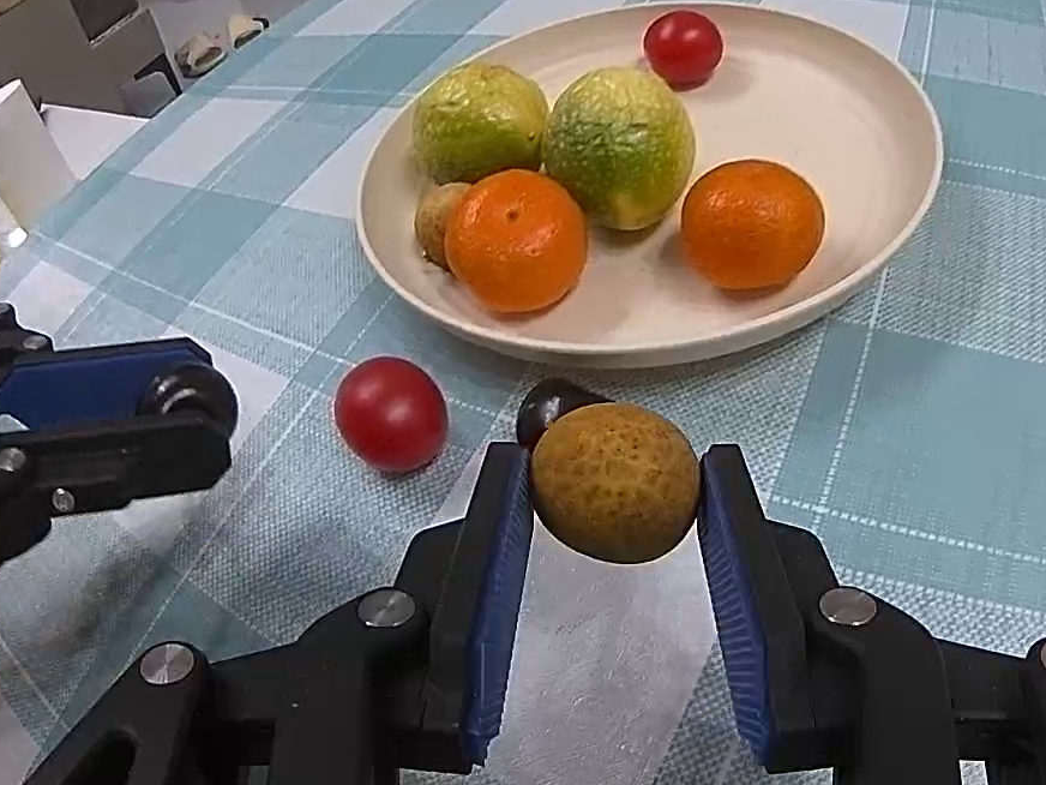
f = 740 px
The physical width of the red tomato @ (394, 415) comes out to three centimetres.
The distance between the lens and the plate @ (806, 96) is twenty-nine centimetres.
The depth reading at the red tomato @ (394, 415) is eighteen centimetres.
